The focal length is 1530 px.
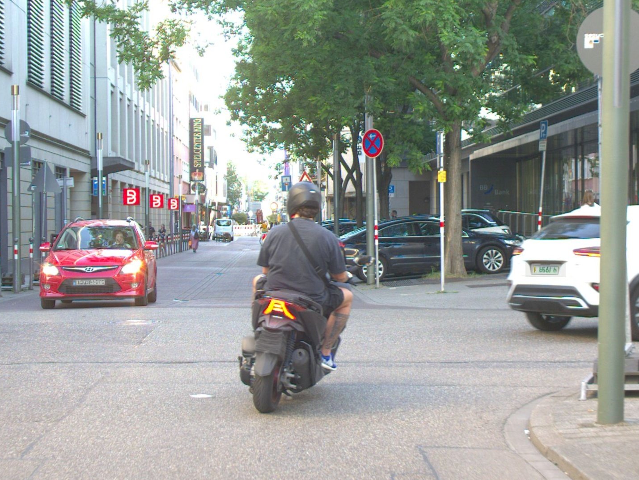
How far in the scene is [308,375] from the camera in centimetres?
1077

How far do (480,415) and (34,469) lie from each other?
12.7 ft

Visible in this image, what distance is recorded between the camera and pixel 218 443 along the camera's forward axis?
32.7ft

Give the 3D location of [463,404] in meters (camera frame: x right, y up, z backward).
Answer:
(1.14, -1.29, -12.10)

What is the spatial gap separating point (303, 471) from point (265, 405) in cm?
190

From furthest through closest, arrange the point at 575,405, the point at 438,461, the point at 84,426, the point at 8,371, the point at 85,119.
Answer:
the point at 85,119 → the point at 8,371 → the point at 575,405 → the point at 84,426 → the point at 438,461

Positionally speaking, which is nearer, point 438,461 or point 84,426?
point 438,461

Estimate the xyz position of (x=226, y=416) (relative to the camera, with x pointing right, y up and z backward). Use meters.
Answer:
(-0.67, -1.28, -11.15)

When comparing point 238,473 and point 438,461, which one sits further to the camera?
point 438,461

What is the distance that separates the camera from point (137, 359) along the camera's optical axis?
15446 millimetres

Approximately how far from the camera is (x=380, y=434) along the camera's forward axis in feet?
34.6

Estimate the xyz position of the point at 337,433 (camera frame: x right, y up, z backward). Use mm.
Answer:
(123, -1313, -10493)

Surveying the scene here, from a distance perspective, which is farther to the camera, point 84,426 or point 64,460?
point 84,426

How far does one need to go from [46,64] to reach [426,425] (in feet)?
124

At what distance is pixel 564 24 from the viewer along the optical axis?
3363 cm

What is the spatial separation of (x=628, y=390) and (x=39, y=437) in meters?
3.92

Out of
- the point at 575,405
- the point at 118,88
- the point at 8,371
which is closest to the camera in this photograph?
the point at 575,405

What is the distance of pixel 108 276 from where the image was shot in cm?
2473

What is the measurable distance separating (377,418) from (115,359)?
4.70m

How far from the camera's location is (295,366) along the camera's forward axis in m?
10.9

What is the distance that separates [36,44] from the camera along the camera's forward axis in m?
44.9

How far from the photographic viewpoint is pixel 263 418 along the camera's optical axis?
11.1 metres

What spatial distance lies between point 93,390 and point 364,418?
263 centimetres
